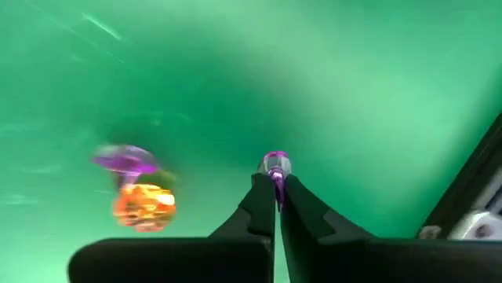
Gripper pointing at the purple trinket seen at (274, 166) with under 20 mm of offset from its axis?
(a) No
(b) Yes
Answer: b
